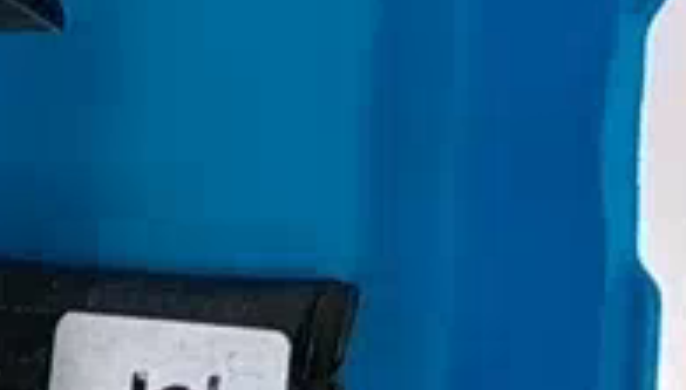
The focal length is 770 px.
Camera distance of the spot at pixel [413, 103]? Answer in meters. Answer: It's about 0.273 meters away.
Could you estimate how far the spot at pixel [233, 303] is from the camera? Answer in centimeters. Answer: The depth is 21.7 centimeters.
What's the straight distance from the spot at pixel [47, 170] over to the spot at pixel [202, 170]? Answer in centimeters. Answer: It's about 4.6 centimeters.
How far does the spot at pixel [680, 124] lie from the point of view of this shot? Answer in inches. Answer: Depth: 13.1 inches.
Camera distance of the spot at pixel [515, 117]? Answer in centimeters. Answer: Its depth is about 25.4 centimeters.
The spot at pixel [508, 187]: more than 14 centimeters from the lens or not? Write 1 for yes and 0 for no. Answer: 1
